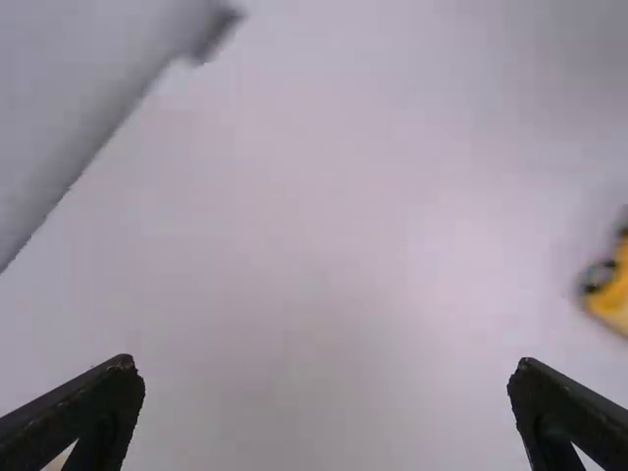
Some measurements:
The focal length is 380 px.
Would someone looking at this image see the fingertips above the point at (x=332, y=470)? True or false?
True
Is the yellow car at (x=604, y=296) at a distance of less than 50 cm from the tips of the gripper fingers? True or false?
True
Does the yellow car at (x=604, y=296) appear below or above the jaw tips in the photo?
Above
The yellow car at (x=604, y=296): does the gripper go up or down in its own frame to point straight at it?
Down
